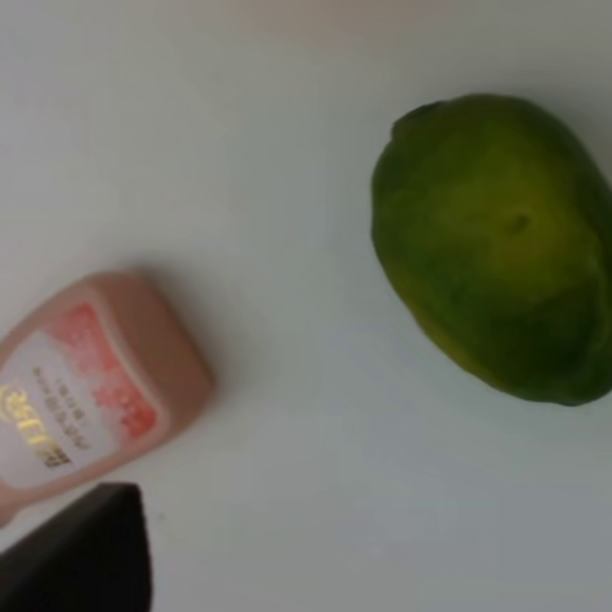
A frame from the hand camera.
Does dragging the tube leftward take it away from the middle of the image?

Yes

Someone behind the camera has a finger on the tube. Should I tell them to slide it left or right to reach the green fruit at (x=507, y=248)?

Right

